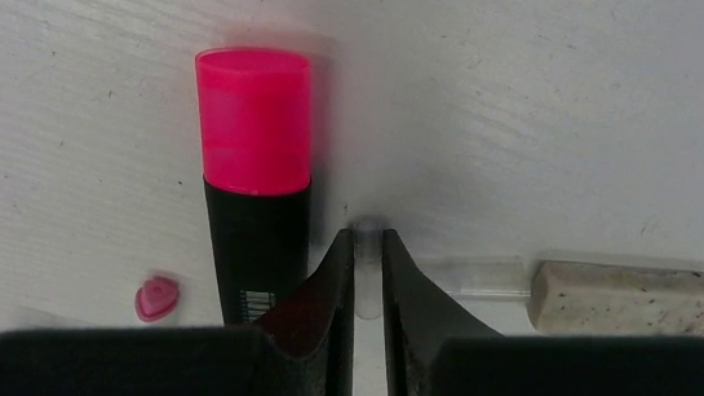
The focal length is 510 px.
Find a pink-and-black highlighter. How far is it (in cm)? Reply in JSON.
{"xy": [253, 89], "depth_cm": 11.1}
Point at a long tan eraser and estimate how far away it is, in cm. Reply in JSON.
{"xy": [578, 299], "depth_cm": 14.6}
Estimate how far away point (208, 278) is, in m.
0.159
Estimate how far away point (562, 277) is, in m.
0.147
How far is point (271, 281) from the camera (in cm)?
14.1
